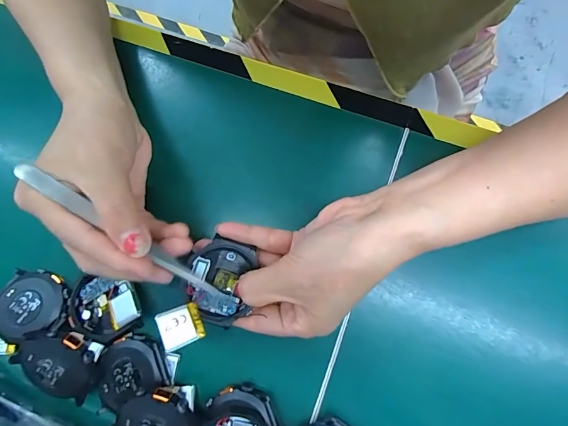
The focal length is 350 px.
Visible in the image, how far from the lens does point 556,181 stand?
19.2 centimetres

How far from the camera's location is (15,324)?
0.832 ft

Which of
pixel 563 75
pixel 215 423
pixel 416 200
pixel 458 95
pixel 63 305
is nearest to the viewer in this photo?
pixel 416 200

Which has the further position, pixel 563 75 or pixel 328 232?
pixel 563 75

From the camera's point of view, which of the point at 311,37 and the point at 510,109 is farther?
the point at 510,109

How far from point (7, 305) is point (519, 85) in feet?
4.192

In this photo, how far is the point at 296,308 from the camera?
0.683 ft

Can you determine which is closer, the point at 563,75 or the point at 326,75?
the point at 326,75

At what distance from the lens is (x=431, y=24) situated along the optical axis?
0.805ft

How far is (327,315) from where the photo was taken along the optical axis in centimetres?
20.2

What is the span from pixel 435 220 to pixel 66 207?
0.197 m

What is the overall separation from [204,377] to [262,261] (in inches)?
3.82

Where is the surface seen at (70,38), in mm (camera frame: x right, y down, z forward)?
(-147, -121, 243)

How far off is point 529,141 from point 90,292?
1.012 ft

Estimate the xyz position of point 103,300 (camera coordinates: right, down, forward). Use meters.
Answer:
(-0.127, 0.061, 0.257)

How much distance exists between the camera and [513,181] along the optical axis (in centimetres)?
19.1

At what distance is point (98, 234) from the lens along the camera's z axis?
0.633 feet

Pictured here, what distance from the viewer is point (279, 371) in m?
0.255

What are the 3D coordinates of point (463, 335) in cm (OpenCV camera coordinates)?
(12.1, 8.2, 23.5)

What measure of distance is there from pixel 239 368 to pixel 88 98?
8.06 inches

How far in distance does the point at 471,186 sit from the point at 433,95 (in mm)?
248

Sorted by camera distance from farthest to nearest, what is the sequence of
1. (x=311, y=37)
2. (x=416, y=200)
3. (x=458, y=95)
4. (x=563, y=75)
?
(x=563, y=75) → (x=458, y=95) → (x=311, y=37) → (x=416, y=200)

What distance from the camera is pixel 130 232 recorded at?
18.9cm
